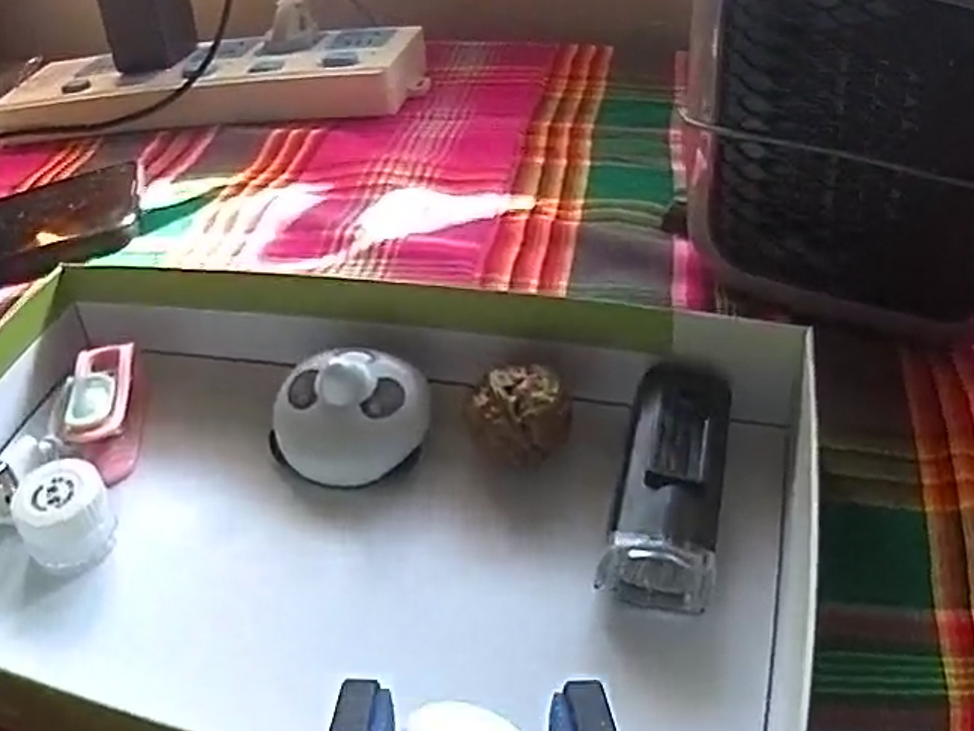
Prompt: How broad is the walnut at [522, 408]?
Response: 27 millimetres

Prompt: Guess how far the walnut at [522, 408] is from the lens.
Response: 235 millimetres

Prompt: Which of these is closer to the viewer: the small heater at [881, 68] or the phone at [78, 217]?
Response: the small heater

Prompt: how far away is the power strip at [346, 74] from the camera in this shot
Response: 424 millimetres

